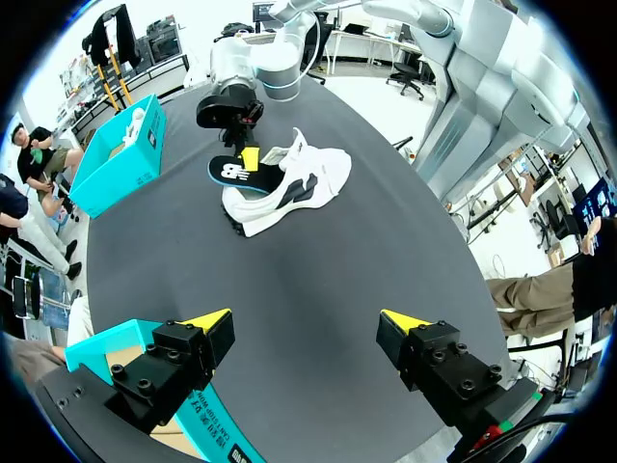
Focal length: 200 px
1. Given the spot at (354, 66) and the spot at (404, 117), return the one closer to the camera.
the spot at (404, 117)
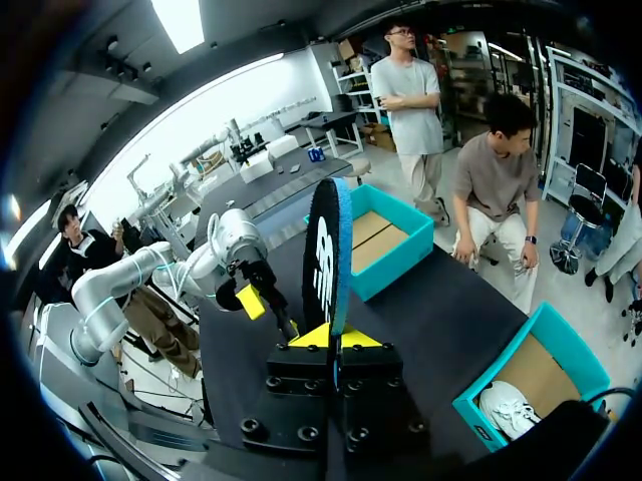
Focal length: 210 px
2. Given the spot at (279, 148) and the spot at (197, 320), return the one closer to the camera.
the spot at (197, 320)
